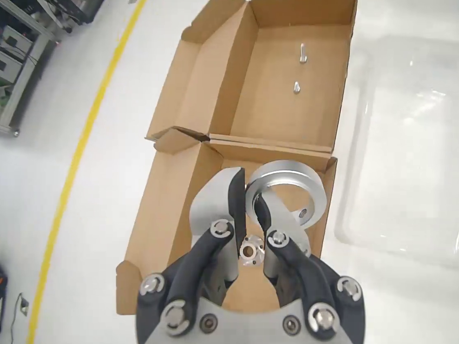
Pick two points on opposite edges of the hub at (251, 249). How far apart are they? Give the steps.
Real size ≈ 5.2 cm
Opposite edges: (251, 235), (251, 265)
Apparent size = 265 − 235 = 30 px
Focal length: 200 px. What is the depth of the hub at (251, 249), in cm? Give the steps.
Depth = focal length × real size ÷ apparent size = 200 × 5.2 ÷ 30 = 34.7 cm
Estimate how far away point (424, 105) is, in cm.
32.1
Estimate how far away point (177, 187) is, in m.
0.36
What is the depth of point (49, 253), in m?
1.39
